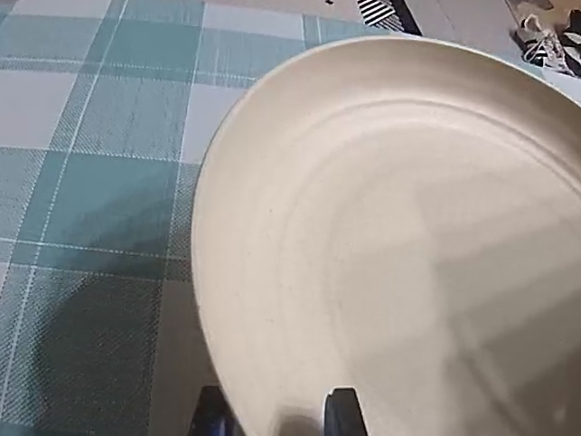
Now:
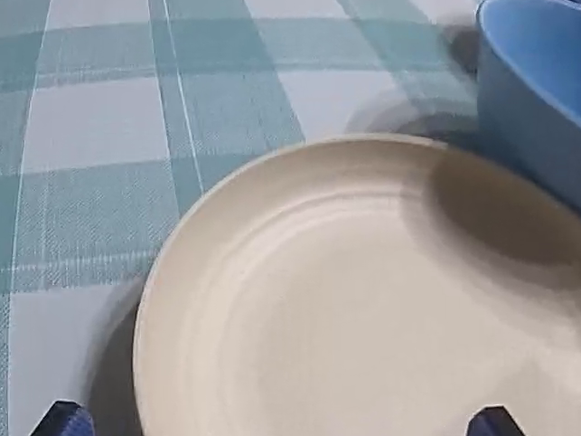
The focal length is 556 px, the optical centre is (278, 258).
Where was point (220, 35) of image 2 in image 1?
hidden
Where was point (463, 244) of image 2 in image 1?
out of view
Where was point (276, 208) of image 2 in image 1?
out of view
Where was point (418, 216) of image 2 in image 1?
out of view
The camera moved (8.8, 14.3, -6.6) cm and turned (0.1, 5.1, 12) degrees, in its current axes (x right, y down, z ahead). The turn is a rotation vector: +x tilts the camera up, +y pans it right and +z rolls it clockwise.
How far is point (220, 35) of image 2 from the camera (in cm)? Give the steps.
Match in image 1: hidden, so can't triangulate
Depth ≈ 41.4 cm
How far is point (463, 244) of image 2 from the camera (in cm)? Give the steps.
Match in image 1: out of view, so can't triangulate
Depth ≈ 27.5 cm
